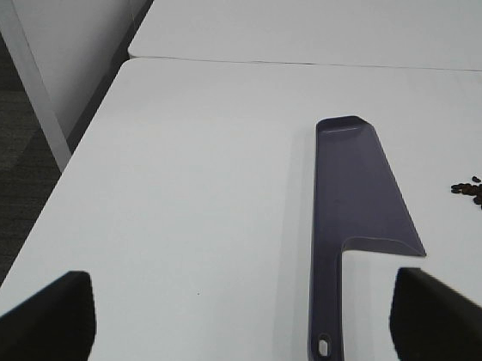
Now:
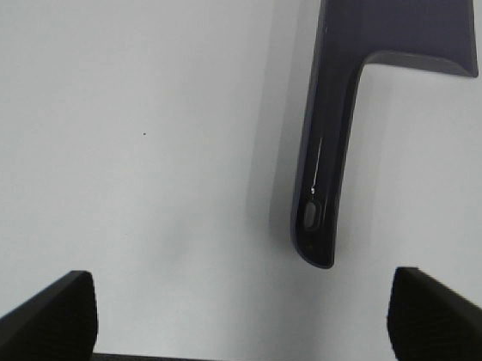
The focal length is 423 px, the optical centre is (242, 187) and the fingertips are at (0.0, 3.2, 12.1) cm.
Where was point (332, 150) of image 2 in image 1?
[332, 303]
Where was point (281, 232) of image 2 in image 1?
out of view
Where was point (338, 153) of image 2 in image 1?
[337, 304]
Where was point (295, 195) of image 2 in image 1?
[309, 333]
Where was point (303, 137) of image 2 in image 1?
[310, 299]
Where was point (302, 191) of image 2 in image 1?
[313, 328]
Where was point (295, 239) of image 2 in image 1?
out of view
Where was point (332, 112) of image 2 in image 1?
[327, 278]
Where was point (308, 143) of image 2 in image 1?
[313, 299]
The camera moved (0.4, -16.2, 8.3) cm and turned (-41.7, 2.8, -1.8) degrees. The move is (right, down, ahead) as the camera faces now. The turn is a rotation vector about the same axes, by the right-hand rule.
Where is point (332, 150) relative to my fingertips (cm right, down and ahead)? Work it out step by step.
Same point in image 1: (332, 303)
Lens distortion: small
Corrected for the turn = (332, 303) rotated by (41.7, -2.8, 1.8) degrees = (317, -19)
Disparity in y = -19 - 150 = -169 px
Pixels from centre = -19 - 187 = -206 px
Depth = (focal length · move down - pixels from centre · move ahead) / disparity = (423 · (-16.2) - (-206) · 8.3) / (-169) = (-6852.6 - (-1709.8)) / (-169) = -5142.8 / (-169) = 30.4 cm
Right of the camera = (x - centre x) · depth / focal length = (332 - 242) · 30.4 / 423 = 6.5 cm
Down from the camera = (y - centre y) · depth / focal length = (150 - 187) · 30.4 / 423 = -2.7 cm
From the fingertips = (right, down, depth) - fingertips = (6.5, -2.7, 30.4) - (0.0, 3.2, 12.1) = (6.5, -5.9, 18.3) cm
Between the fingers? no
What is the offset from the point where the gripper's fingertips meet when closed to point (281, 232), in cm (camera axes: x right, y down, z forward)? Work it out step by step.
Same point in image 1: out of view, so can't triangulate
Estimated depth ≈ 30.1 cm
Right of the camera = (x - centre x) · depth / focal length = (281 - 242) · 30.1 / 423 = 2.8 cm
Down from the camera = (y - centre y) · depth / focal length = (232 - 187) · 30.1 / 423 = 3.2 cm
From the fingertips = (right, down, depth) - fingertips = (2.8, 3.2, 30.1) - (0.0, 3.2, 12.1) = (2.8, 0.0, 18.0) cm
Between the fingers? no
